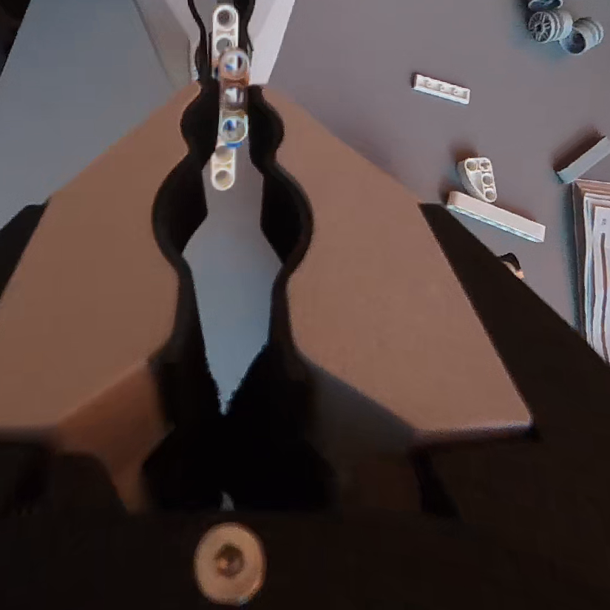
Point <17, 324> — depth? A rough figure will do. 8 cm.
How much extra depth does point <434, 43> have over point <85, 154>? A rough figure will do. 5 cm.
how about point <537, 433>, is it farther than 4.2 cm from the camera Yes.
